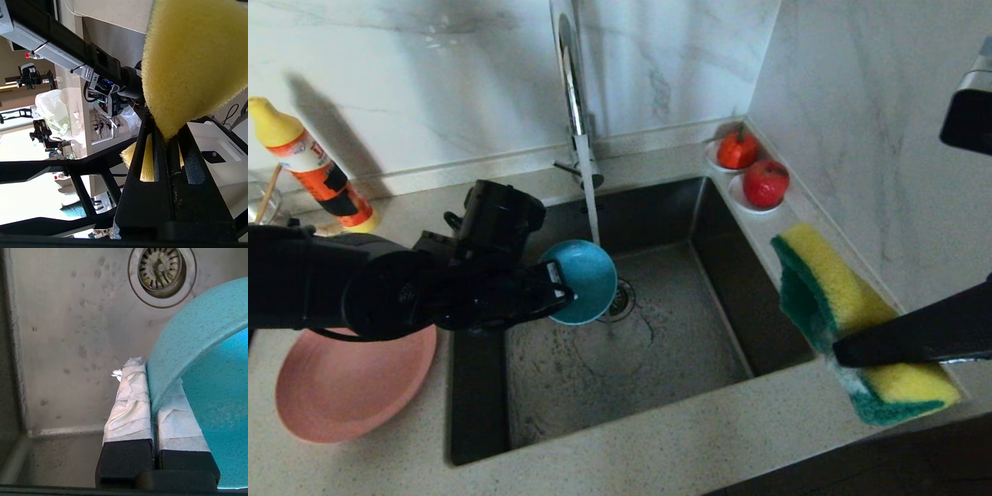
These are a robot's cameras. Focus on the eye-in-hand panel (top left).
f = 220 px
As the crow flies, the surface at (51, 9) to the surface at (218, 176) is 4.3 feet.
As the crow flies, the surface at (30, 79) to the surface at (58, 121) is 2.3 feet.
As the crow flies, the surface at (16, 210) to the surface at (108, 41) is 8.7 feet.
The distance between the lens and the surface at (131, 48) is 7.4 feet.
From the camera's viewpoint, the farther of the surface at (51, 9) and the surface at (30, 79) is the surface at (30, 79).
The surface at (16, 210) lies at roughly 10.8 feet from the camera.
